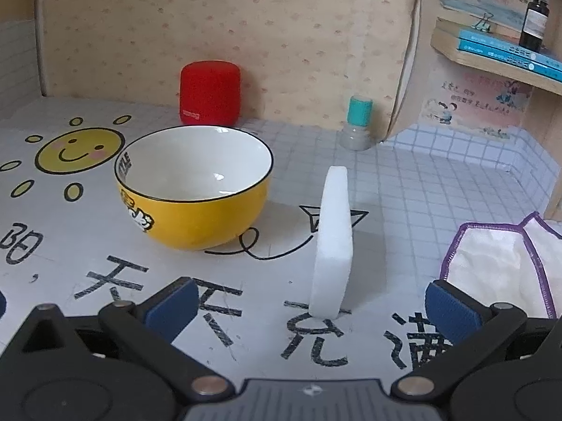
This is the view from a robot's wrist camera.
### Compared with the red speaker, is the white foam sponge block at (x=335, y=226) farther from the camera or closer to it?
closer

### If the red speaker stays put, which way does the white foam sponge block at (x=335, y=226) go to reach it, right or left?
left

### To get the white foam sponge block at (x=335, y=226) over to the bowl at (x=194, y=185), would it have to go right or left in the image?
left

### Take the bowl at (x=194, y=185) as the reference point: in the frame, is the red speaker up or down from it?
up

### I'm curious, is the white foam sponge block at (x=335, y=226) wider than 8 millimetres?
yes

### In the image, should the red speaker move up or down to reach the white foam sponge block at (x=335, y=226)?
down

